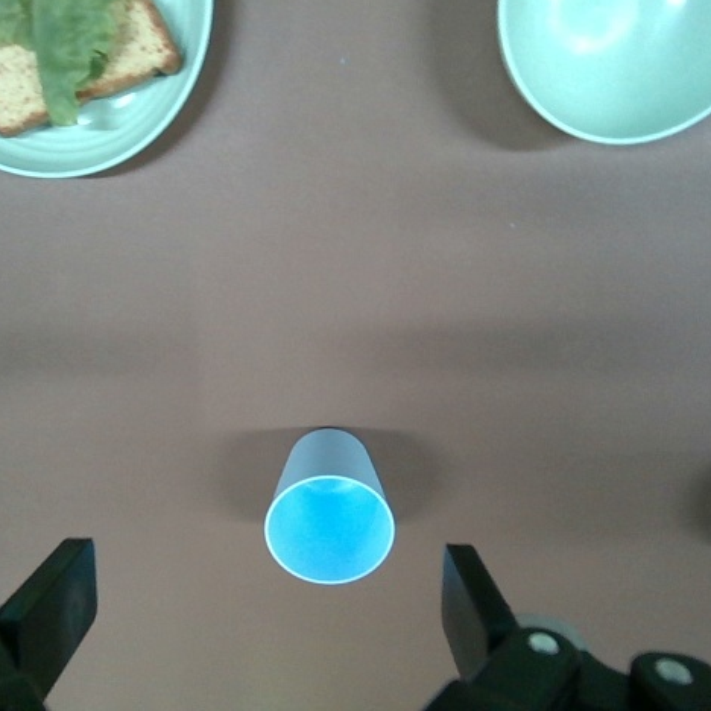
If this image were projected onto a see-through screen, is the pale green bowl at <617, 61> on the right or left for viewers behind the screen? left
If you guide a person facing the camera toward the pale green bowl at <617, 61> by clock directions, with 12 straight ahead, is it closer to 9 o'clock or 3 o'clock? 9 o'clock
